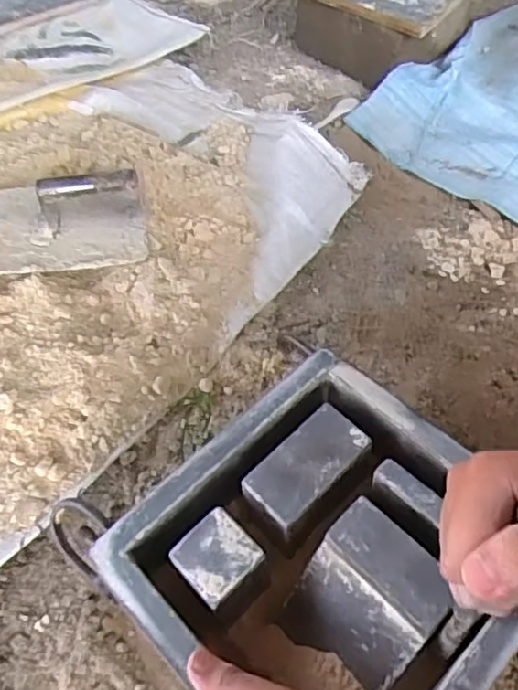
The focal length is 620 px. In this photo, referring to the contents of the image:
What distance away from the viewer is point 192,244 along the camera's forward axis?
72.3 centimetres

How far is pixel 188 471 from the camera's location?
0.47 metres

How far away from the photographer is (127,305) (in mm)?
680

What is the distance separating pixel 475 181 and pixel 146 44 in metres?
0.57

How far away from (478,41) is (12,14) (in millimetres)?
793

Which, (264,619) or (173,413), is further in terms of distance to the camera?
(173,413)

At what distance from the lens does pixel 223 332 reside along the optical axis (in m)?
0.68

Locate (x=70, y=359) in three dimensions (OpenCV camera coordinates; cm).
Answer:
(-18.4, 1.3, 62.2)

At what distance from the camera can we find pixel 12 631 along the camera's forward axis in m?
0.52

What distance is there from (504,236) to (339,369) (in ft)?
1.25

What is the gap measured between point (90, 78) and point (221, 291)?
47.0 cm

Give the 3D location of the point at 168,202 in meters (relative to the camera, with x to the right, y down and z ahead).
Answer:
(-0.111, -0.178, 0.767)

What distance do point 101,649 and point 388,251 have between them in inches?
20.50

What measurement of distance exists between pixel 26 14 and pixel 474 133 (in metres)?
0.77

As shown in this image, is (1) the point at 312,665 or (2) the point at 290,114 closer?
(1) the point at 312,665

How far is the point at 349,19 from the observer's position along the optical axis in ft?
2.92

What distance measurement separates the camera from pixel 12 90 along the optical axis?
0.90 meters

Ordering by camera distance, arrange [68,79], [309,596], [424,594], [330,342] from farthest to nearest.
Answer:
[68,79] → [330,342] → [309,596] → [424,594]

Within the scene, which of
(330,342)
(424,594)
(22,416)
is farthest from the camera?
(330,342)

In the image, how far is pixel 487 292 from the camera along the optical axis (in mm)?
721

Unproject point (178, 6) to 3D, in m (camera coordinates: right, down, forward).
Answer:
(-0.142, -0.600, 1.068)

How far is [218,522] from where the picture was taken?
17.57 inches

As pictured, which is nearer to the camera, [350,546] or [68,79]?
[350,546]
